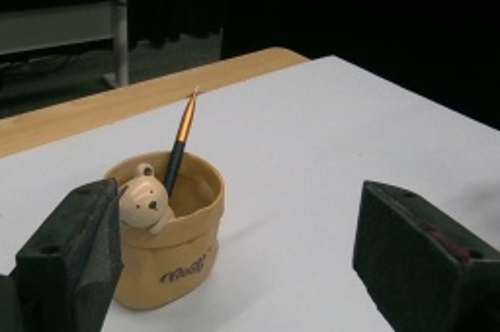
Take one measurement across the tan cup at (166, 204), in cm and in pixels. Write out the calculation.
Real span ≈ 9.9 cm
Edge pixels: (163, 151), (172, 301)
Span in the image = √((172 − 163)² + (301 − 151)²) = 150 px
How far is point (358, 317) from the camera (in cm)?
29.0
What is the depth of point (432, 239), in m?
0.075
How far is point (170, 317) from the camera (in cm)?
27.7
